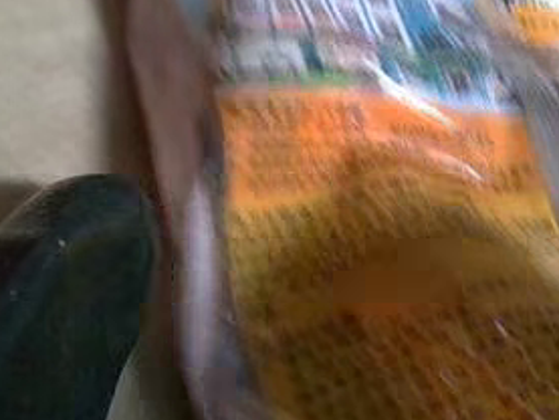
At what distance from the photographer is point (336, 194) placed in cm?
11.2

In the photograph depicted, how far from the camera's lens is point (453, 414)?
93 millimetres

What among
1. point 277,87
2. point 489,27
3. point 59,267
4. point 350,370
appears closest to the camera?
point 59,267

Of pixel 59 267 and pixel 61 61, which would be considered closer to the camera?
pixel 59 267

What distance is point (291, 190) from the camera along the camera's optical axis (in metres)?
0.110

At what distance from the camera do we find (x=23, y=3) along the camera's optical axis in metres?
0.134

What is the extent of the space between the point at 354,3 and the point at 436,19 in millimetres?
22

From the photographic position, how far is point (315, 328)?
9.9 cm

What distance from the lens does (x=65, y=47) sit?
13.3 centimetres

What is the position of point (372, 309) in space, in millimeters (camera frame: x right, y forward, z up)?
(11, 100, -12)

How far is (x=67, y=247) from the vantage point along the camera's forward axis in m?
0.078

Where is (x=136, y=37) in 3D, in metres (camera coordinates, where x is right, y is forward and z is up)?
(-0.024, 0.136, 0.029)

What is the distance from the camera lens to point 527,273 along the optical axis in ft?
0.361

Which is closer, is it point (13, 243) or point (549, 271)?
point (13, 243)

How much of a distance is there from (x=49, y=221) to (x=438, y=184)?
6.1cm

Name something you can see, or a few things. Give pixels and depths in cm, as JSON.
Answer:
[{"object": "packet", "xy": [376, 61], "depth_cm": 13.2}]

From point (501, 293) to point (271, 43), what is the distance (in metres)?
0.049

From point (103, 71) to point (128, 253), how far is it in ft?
0.168
